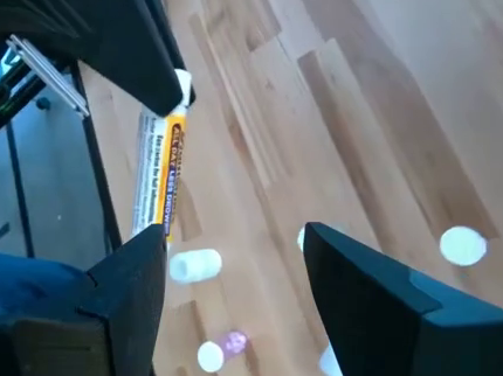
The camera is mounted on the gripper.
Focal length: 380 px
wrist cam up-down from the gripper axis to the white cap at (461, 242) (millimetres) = down by 81
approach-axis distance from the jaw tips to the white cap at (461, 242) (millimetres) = 134
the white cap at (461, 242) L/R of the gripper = right
